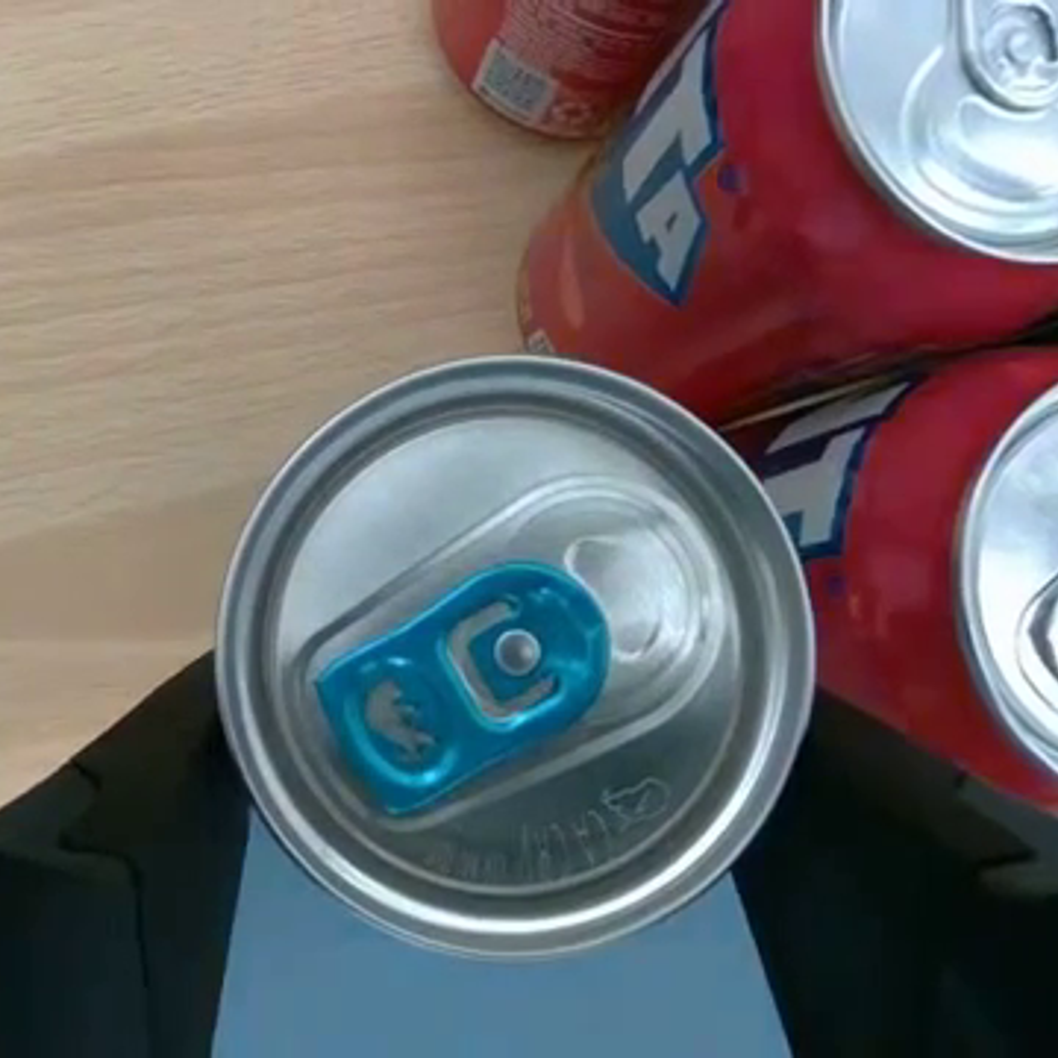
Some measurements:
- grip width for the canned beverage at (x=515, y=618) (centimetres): 5.4
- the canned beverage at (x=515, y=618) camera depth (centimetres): 8.8
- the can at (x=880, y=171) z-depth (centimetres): 11.4
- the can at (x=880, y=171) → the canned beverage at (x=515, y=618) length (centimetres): 7.4
